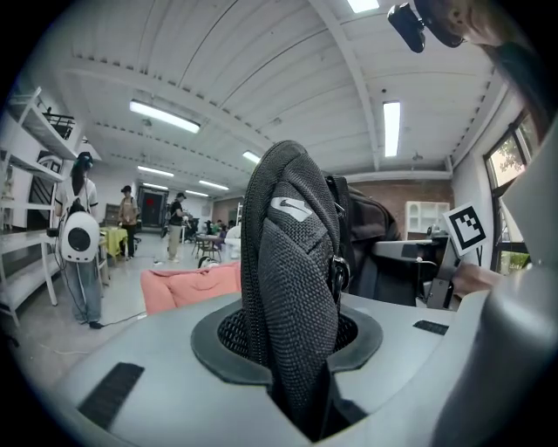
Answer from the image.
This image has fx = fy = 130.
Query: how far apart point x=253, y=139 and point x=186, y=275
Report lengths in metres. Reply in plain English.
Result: About 2.61 meters, straight-line.
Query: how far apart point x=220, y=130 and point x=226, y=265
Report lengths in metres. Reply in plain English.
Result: About 2.80 meters, straight-line.
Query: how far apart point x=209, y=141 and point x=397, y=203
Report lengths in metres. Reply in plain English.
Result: About 4.79 meters, straight-line.
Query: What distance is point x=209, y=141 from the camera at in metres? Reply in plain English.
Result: I'd say 2.64 meters.
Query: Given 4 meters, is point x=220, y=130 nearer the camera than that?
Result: yes
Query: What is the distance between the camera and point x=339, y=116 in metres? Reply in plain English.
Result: Depth: 1.70 meters.
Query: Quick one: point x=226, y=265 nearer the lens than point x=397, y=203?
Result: yes
